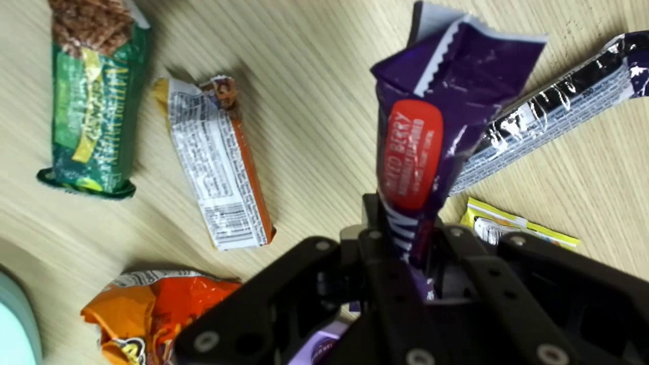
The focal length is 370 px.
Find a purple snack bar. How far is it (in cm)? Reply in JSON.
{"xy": [456, 96], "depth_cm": 10.9}
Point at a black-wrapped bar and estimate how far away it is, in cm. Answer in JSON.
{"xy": [552, 116], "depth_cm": 22.8}
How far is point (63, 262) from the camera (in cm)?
28.4
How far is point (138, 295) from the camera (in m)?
0.250
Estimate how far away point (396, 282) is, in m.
0.095
